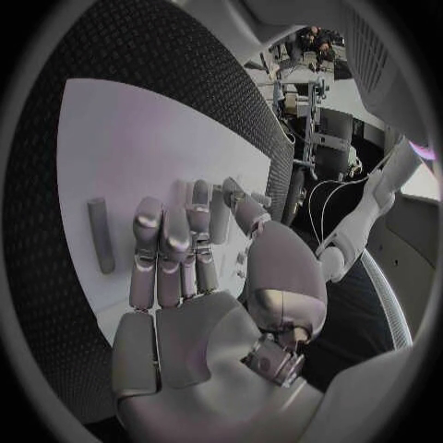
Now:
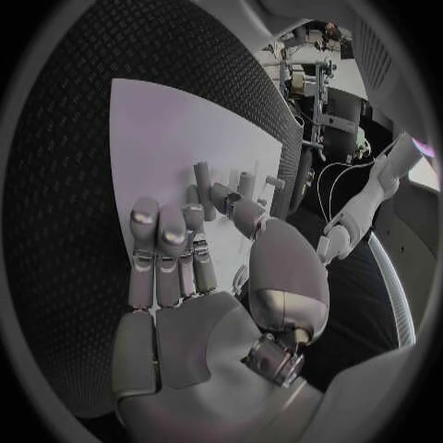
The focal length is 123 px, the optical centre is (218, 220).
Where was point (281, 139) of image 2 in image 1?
[270, 155]
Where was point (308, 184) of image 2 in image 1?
[300, 203]
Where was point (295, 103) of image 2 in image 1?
[288, 123]
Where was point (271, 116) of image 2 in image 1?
[261, 131]
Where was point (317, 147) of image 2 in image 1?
[309, 166]
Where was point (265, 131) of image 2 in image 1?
[254, 146]
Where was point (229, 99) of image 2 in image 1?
[211, 106]
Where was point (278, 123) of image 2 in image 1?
[268, 138]
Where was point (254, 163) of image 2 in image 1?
[239, 179]
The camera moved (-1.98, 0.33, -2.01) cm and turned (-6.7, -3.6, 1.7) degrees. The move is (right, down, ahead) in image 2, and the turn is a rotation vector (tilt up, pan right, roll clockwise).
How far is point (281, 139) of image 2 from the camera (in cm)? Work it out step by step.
In image 1: (270, 155)
Lens distortion: too large to triangulate
Estimated depth ≈ 30.1 cm
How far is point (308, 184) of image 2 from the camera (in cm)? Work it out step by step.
In image 1: (300, 203)
Lens distortion: too large to triangulate
Estimated depth ≈ 142.5 cm
